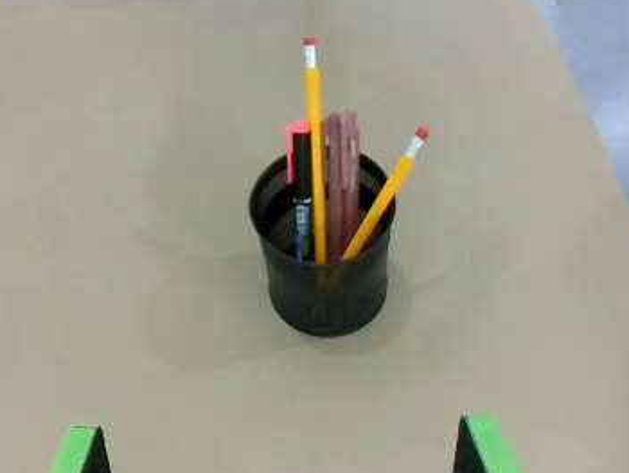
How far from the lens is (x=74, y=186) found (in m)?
0.510

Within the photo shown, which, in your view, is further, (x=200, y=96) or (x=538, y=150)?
(x=200, y=96)

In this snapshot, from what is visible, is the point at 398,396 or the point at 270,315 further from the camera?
the point at 270,315

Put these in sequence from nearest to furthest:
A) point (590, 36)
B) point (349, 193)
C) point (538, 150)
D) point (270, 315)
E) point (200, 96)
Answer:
point (349, 193), point (270, 315), point (538, 150), point (200, 96), point (590, 36)

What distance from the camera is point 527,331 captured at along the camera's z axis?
42.5cm

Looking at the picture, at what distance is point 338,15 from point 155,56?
179 millimetres

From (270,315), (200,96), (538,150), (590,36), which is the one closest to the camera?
(270,315)

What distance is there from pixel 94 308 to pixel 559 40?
1873mm

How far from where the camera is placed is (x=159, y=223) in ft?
1.593

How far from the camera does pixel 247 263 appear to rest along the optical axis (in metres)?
0.464

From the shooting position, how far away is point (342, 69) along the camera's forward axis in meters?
0.565

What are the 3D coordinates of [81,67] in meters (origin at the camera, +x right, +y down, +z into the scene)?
(-0.222, -0.164, 0.588)

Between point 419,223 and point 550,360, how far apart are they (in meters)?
0.137

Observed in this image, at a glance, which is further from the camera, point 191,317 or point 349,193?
point 191,317

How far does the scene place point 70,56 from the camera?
23.58 inches

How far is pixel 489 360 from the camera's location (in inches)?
16.35

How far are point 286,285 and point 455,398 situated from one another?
13.0cm

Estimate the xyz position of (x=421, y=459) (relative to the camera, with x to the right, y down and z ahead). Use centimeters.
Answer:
(6.7, 13.6, 38.4)

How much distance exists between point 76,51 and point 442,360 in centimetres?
45.5

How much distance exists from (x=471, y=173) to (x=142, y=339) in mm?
275

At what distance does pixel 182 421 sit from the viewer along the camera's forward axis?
40.3cm

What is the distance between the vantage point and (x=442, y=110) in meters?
0.533

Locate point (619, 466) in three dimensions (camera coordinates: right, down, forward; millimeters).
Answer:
(197, 145, 370)
